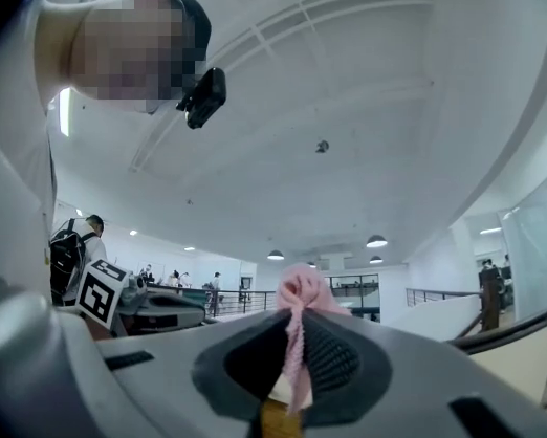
Estimate the distance from the camera to the pink cloth seen at (x=301, y=304). 0.10 m
checking depth order, pixel (x=348, y=341) or pixel (x=163, y=163) nearer the camera? pixel (x=348, y=341)
Give me the depth of pixel (x=230, y=335). 0.06 m
Pixel (x=161, y=215) is less than 7.3 m from camera, true? yes
